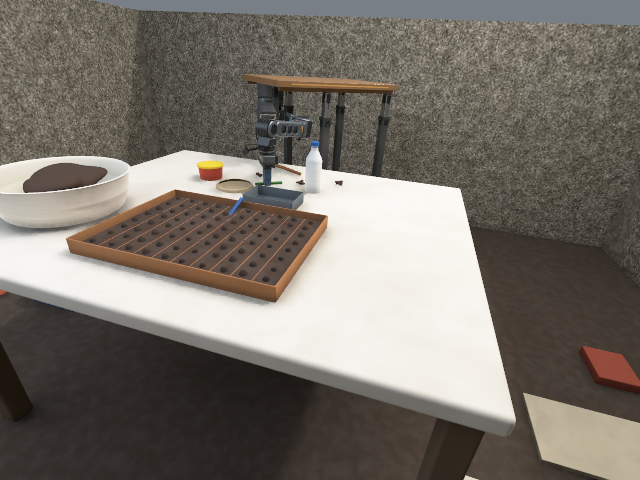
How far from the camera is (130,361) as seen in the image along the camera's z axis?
152.0 centimetres

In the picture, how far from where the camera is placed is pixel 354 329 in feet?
2.31

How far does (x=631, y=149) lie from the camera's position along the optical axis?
2.53 meters

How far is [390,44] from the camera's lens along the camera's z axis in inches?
105.88

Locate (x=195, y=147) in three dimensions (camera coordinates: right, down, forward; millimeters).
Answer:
(-1338, -994, 3609)

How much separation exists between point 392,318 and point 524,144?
8.697ft

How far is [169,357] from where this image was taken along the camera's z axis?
1554 mm

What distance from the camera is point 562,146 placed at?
2.65 metres

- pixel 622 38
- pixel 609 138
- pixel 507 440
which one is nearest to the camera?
pixel 507 440

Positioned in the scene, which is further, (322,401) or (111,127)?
(111,127)

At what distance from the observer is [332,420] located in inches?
52.13

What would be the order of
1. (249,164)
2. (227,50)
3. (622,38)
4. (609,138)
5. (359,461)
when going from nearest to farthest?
1. (359,461)
2. (249,164)
3. (622,38)
4. (609,138)
5. (227,50)

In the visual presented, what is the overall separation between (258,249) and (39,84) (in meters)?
2.70

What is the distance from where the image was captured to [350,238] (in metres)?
1.08

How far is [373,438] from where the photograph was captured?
1269 mm

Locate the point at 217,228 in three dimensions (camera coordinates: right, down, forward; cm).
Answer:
(-31.4, -3.5, 103.0)

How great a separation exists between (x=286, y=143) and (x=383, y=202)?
1.19 metres

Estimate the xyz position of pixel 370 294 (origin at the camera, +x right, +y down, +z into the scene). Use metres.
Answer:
(0.123, 0.133, 0.818)

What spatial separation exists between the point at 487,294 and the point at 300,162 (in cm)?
206.4

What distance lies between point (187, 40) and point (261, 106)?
2142mm

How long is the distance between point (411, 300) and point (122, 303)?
2.151ft

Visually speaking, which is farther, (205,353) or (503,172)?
(503,172)

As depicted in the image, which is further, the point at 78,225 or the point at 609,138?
the point at 609,138
